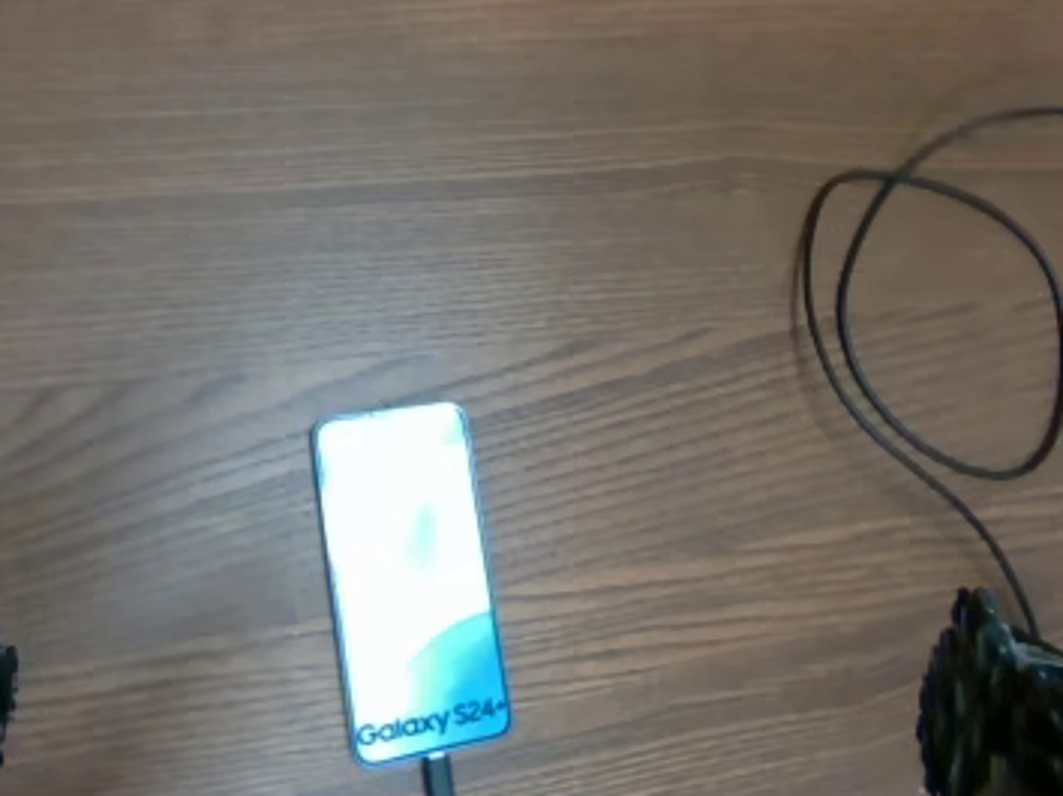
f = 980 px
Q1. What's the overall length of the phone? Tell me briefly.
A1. Estimated 16.0 centimeters.

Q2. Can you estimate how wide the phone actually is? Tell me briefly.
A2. Roughly 7.7 centimeters.

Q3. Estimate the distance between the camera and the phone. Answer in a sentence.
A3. I'd estimate 45.8 centimeters.

